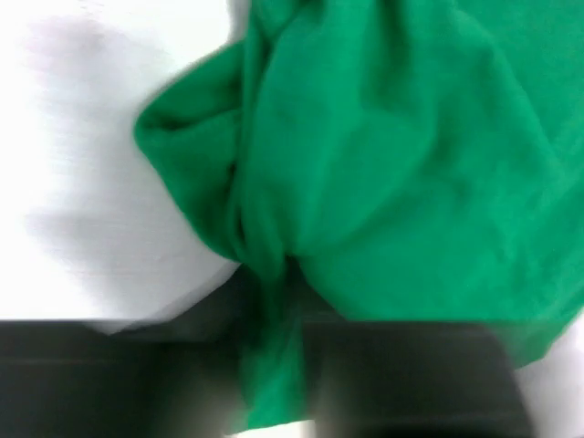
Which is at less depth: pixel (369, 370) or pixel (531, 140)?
Of pixel (369, 370) and pixel (531, 140), nearest the camera position is pixel (369, 370).
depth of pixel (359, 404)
Pixel (359, 404) is at a depth of 2.5 inches.
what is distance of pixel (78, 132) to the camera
Pixel (78, 132) has a depth from the camera of 4.1 inches.
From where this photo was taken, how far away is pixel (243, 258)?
The distance between the lens and pixel (243, 258) is 5.1 inches.
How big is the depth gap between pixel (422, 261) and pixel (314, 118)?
The extra depth of pixel (422, 261) over pixel (314, 118) is 1.9 inches.
